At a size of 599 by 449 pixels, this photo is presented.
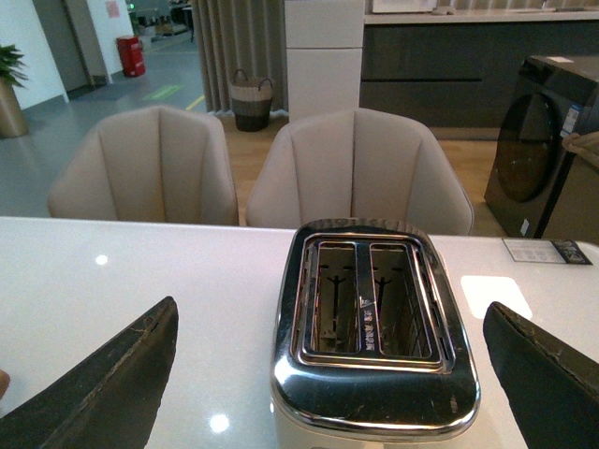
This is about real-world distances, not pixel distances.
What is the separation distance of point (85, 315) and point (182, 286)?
0.150 m

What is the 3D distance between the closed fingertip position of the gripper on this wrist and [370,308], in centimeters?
22.7

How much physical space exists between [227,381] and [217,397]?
2.4 cm

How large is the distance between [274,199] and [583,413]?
30.44 inches

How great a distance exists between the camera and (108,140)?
938 millimetres

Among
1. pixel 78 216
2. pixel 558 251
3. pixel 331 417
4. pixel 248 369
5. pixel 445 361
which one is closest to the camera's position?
pixel 331 417

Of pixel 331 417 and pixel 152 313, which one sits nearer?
pixel 152 313

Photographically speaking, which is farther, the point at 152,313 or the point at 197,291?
the point at 197,291

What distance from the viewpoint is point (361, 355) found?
0.275m

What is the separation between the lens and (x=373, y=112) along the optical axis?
89.0 cm

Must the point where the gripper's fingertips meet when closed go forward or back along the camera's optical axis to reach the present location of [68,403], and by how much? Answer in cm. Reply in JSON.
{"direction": "back", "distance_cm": 3.7}

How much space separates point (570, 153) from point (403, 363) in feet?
5.514

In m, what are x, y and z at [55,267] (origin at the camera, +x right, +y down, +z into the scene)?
(-0.445, 0.072, 0.673)

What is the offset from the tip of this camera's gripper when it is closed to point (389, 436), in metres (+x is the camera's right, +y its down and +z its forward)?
(0.049, 0.108, 0.132)

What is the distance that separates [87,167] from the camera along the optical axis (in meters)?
0.923

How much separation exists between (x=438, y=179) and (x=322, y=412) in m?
0.688

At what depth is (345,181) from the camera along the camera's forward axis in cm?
89.0

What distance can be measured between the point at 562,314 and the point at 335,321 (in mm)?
375

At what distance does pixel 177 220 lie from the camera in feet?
3.282

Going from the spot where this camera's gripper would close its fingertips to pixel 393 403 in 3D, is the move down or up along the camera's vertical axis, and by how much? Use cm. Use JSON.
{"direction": "down", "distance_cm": 9.2}

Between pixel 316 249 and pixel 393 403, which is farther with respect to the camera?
pixel 316 249

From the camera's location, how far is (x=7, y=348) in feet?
1.705

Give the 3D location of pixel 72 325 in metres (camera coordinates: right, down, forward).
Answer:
(-0.341, 0.147, 0.555)

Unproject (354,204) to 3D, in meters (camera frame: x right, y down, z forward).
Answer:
(0.132, -0.058, 0.901)

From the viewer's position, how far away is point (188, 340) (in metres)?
0.528

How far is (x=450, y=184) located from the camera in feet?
2.655

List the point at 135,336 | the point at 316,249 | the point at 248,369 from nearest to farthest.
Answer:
the point at 135,336 < the point at 316,249 < the point at 248,369
